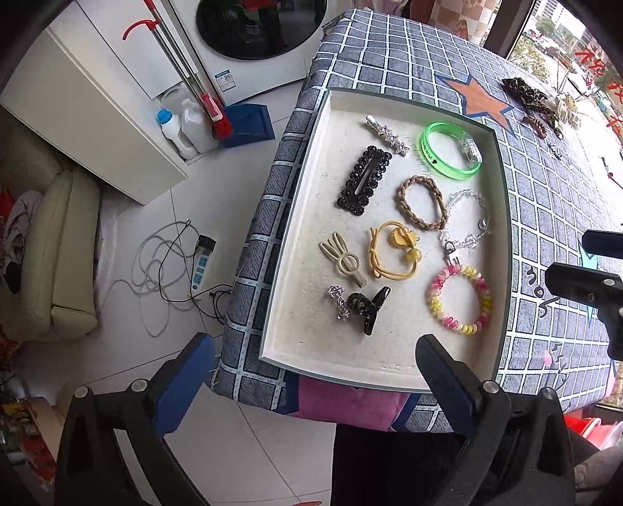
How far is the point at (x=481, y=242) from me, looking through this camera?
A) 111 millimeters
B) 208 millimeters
B
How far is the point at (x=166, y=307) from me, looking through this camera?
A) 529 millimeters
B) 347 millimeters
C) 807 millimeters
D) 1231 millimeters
C
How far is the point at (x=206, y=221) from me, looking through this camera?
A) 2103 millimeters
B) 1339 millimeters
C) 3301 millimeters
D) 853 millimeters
D
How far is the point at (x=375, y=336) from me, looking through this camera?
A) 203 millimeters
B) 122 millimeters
A
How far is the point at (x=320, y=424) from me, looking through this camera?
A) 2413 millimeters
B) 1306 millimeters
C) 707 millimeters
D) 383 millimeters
C
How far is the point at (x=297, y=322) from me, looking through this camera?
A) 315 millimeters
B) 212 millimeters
B
